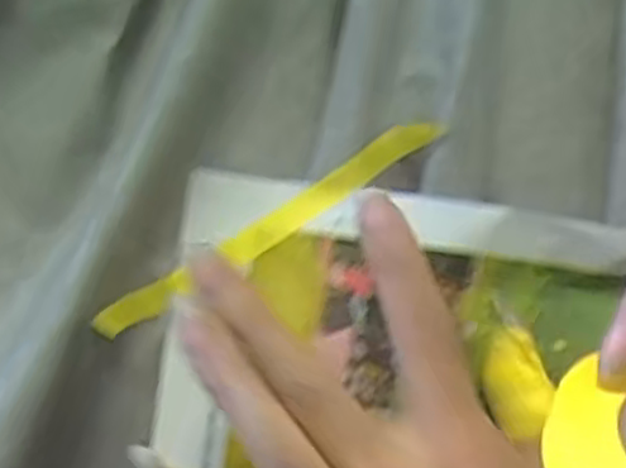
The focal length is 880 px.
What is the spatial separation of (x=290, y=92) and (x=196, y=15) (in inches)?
1.68

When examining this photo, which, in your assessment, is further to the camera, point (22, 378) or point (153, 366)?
point (153, 366)

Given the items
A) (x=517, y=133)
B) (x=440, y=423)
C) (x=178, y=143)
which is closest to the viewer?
(x=440, y=423)

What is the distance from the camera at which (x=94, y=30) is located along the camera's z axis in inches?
11.61

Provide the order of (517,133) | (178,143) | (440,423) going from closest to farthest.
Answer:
(440,423), (178,143), (517,133)

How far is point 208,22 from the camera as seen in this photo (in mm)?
295

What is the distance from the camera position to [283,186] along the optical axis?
30.6cm

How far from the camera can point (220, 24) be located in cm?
29.8

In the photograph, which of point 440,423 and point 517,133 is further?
point 517,133

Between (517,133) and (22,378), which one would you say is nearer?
(22,378)

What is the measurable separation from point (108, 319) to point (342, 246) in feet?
0.27

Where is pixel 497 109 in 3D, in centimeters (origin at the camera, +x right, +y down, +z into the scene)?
(6.7, -4.5, 32.1)

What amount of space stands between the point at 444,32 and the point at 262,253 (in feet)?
0.33

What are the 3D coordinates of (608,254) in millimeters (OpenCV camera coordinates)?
(104, 7, 312)

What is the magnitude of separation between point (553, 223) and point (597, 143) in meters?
0.05

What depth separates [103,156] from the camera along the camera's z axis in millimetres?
303

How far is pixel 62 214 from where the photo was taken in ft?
0.98

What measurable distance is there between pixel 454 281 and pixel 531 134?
6.8cm

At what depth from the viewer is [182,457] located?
0.29 meters

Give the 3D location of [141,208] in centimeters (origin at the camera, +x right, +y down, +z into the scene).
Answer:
(-5.6, -0.8, 28.4)

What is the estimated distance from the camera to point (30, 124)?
0.29 m

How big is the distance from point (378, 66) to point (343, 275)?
0.07m

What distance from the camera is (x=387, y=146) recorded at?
0.30m
